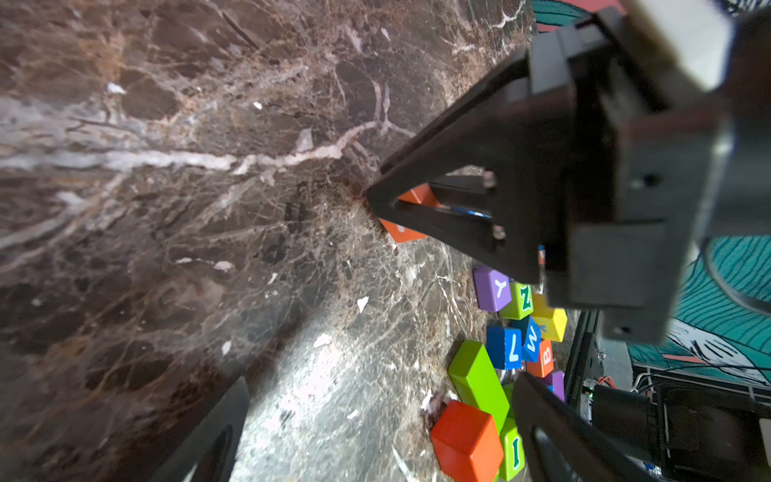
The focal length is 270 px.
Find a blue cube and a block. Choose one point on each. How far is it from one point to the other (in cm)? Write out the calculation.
Blue cube: at (504, 338), depth ~ 21.1 cm
Block: at (464, 434), depth ~ 15.8 cm
Offset in the image plane ~ 5.9 cm
Depth offset = 21.1 - 15.8 = 5.3 cm
Total distance = sqrt(offset in the image plane**2 + depth offset**2) = sqrt(5.9**2 + 5.3**2) = 7.9 cm
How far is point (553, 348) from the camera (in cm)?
31.1
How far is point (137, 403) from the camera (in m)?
0.085
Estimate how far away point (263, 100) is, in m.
0.121
